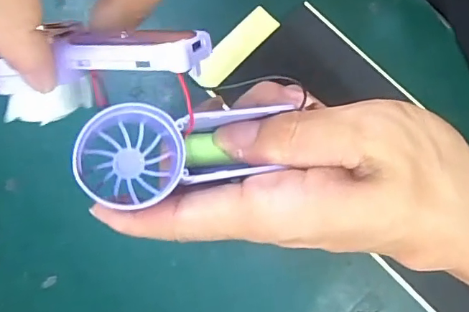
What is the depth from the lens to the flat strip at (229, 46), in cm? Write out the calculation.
Edges: (198, 84), (270, 14)
Real span parallel to the image plane ≈ 7.9 cm
Span in pixels = √((270 - 198)² + (84 - 14)²) = 100 px
Focal length ≈ 490 px
Distance from the camera = focal length × real span / span in pixels = 490 × 7.9 / 100 = 38.7 cm
